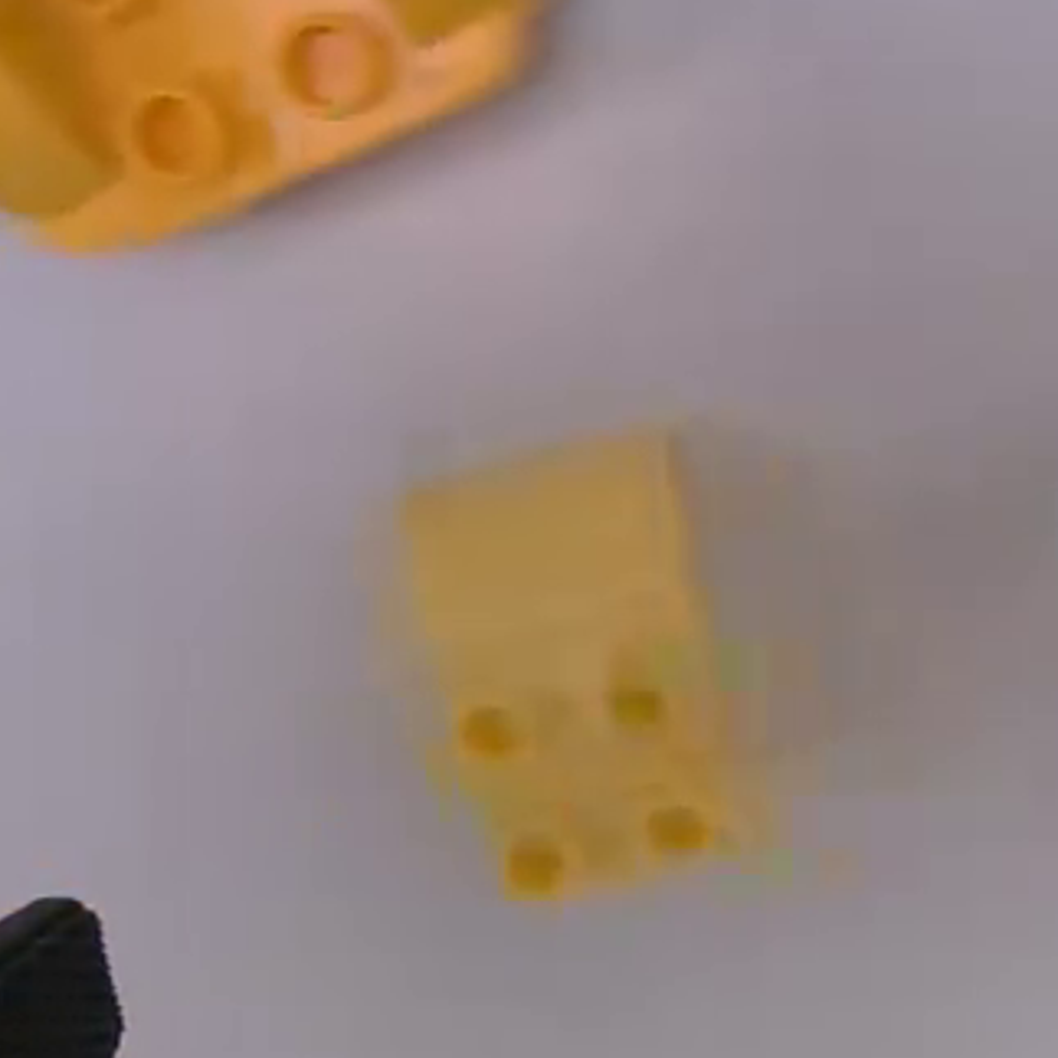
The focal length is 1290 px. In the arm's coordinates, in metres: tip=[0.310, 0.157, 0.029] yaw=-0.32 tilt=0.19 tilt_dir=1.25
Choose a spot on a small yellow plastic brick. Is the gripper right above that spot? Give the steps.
Small yellow plastic brick: at (558, 660)
Where the gripper would land: (727, 702)
Gap right in the picture ≈ -0.018 m
Gap up in the picture ≈ 0.006 m
Picture right, in the arm's axes = (cos(yaw), sin(yaw)) = (cos(-0.32), sin(-0.32)) = (0.949, -0.315)
Picture up, in the arm's axes = (-sin(yaw), cos(yaw)) = (0.315, 0.949)
Move = gap right × picture right + gap up × picture up = -0.018 × (0.949, -0.315) + 0.006 × (0.315, 0.949) = (-0.015, 0.011) m
Target = tip + move = (0.310, 0.157) + (-0.015, 0.011) = (0.295, 0.168) m
Length of the move = √((-0.015)² + 0.011²) = 0.019 m
Lined up (within 0.02 m)? 0.019 < 0.02, so yes
